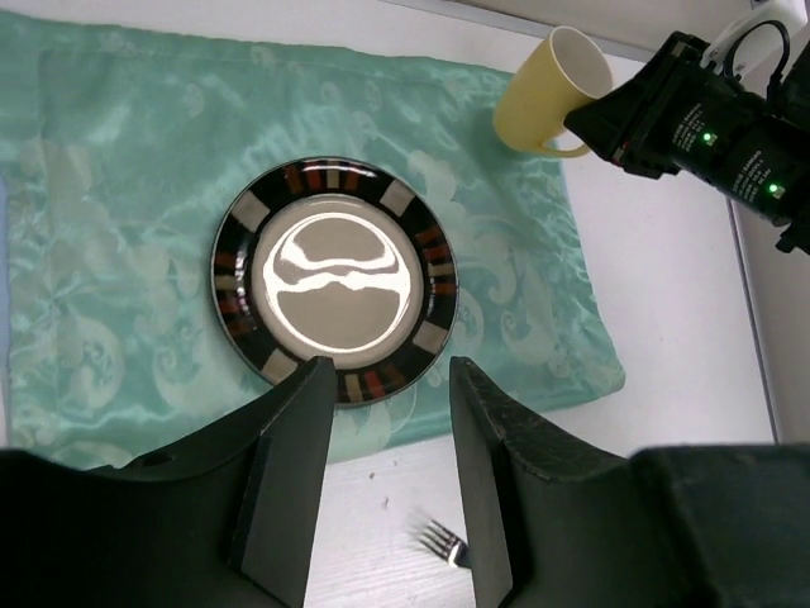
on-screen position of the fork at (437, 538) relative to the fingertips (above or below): Below
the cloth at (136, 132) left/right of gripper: Left
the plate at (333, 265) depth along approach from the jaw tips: 23 cm
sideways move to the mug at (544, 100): Right by 13 cm
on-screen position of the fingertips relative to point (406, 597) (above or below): Above
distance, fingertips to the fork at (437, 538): 36 cm
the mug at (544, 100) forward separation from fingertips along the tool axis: 35 cm
